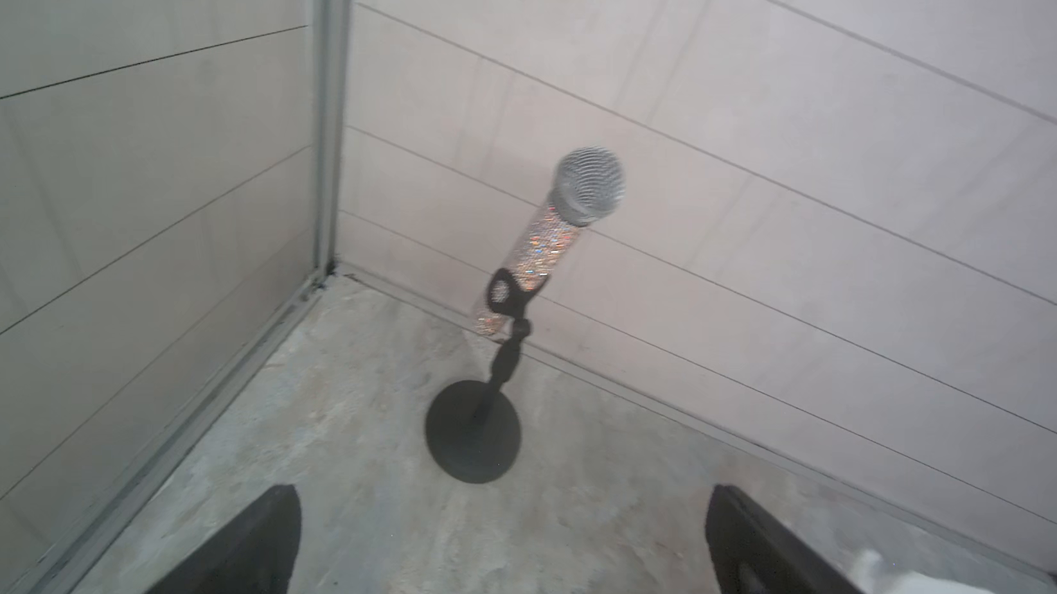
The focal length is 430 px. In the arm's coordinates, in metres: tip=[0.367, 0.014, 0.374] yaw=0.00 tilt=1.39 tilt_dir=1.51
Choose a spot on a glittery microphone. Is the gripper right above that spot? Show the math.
Glittery microphone: pixel (574, 222)
Where the gripper would land: below the picture
Gap right in the picture ≈ 0.075 m
Gap up in the picture ≈ 0.230 m
Picture right, in the arm's axes = (cos(yaw), sin(yaw)) = (cos(0.00), sin(0.00)) = (1.000, 0.000)
Picture up, in the arm's axes = (-sin(yaw), cos(yaw)) = (0.000, 1.000)
Move = gap right × picture right + gap up × picture up = 0.075 × (1.000, 0.000) + 0.230 × (0.000, 1.000) = (0.075, 0.230) m
Goal = tip + move = (0.367, 0.014) + (0.075, 0.230) = (0.442, 0.244) m
Length of the move = √(0.075² + 0.230²) = 0.242 m
Lined up (within 0.02 m)? 0.242 ≥ 0.02, so no
